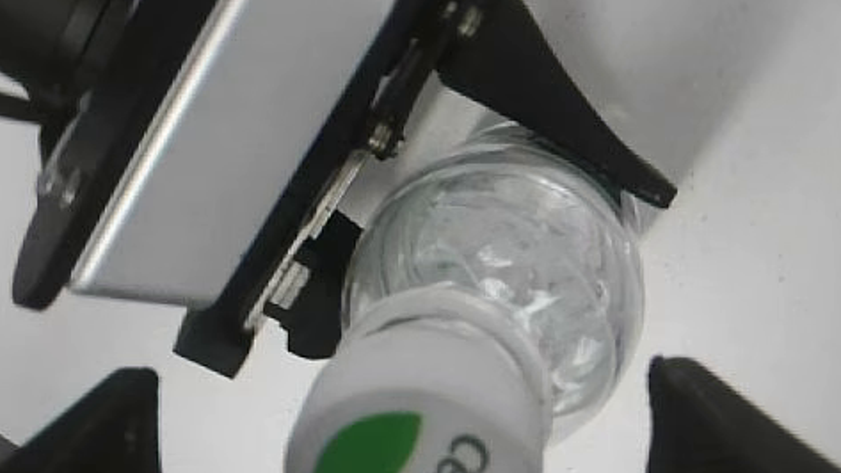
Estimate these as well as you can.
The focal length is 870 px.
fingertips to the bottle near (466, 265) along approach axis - 35 mm
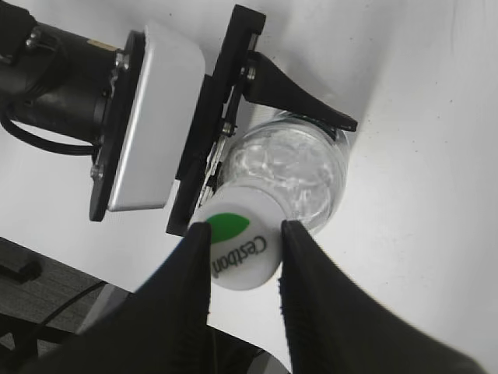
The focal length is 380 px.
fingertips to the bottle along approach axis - 40 mm
